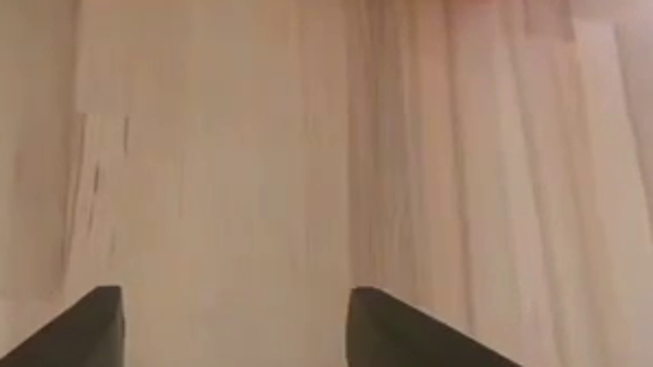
Which has the larger depth value, the spot at pixel (125, 265) or the spot at pixel (579, 9)?
A: the spot at pixel (125, 265)
B: the spot at pixel (579, 9)
B: the spot at pixel (579, 9)
Pick the farther one: the spot at pixel (164, 3) or the spot at pixel (22, 138).
A: the spot at pixel (22, 138)
B: the spot at pixel (164, 3)
B: the spot at pixel (164, 3)
How far is the spot at pixel (121, 79) from the spot at pixel (164, 3)?
A: 262 millimetres
B: 75 millimetres
C: 140 millimetres
D: 40 millimetres
D: 40 millimetres
Could you work out the distance between the spot at pixel (579, 9) and the spot at pixel (22, 138)?
A: 271 millimetres
B: 761 millimetres
C: 454 millimetres
D: 1275 millimetres
A: 271 millimetres
How far is the spot at pixel (127, 154) from me, looking through this camera?
A: 263 millimetres
B: 60 millimetres
C: 125 millimetres
A: 263 millimetres
How far does the spot at pixel (46, 79) sit from the spot at pixel (127, 154)?
A: 89 millimetres
B: 43 millimetres
B: 43 millimetres
depth of the spot at pixel (46, 79)
A: 379 millimetres
B: 259 millimetres
B: 259 millimetres
distance camera the spot at pixel (121, 79)
A: 137 millimetres
B: 35 millimetres
C: 271 millimetres
D: 69 millimetres
C: 271 millimetres
